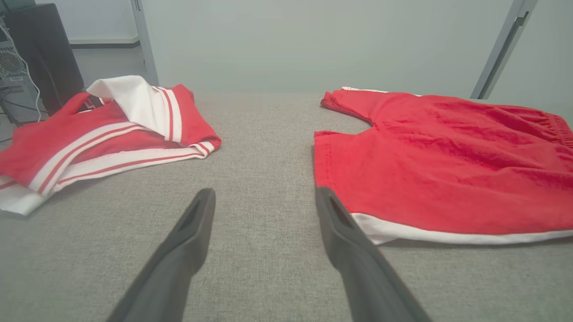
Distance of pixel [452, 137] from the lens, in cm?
29
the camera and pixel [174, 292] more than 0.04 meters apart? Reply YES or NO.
YES.
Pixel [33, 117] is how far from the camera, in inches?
37
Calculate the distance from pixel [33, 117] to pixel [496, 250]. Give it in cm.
145
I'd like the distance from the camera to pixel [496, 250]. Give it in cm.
21
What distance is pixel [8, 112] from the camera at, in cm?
92
